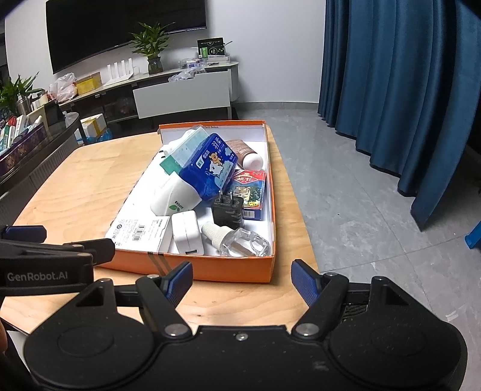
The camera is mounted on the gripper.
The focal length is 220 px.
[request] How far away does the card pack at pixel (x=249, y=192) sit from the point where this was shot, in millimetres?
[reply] 300 millimetres
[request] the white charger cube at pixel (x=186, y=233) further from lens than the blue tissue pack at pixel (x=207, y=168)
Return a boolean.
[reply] false
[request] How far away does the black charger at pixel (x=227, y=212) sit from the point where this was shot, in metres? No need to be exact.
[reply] 0.25 metres
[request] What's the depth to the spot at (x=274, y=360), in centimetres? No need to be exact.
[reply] 5 centimetres
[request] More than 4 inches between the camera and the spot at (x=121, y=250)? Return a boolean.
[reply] true
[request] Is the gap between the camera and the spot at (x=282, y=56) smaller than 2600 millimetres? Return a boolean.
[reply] true
